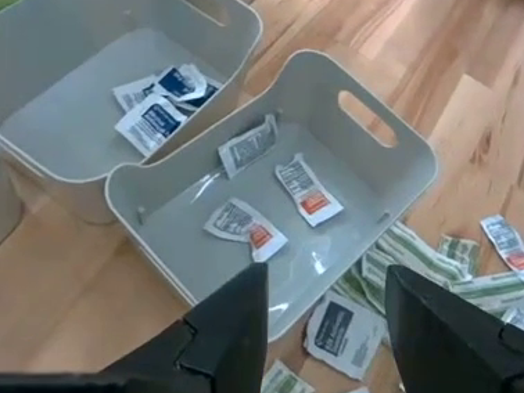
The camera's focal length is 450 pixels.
(1) how far till the fingertips are even with the packet at (318, 204)
No need to be exact.
Solution: 0.25 m.
